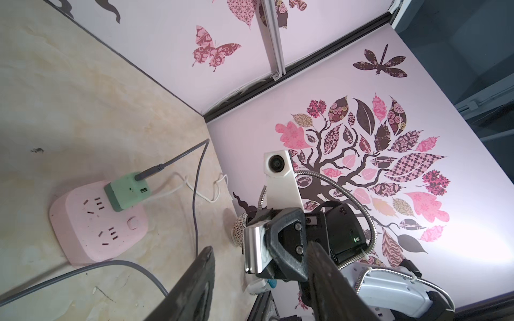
> Determine how far the end effector tips are from the pink power strip at (x=97, y=232). Measure in mm. Format: JSON
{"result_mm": 241}
> How long is a straight line from the fingertips to the plug at (x=127, y=191) in mm? Format: JSON
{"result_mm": 238}
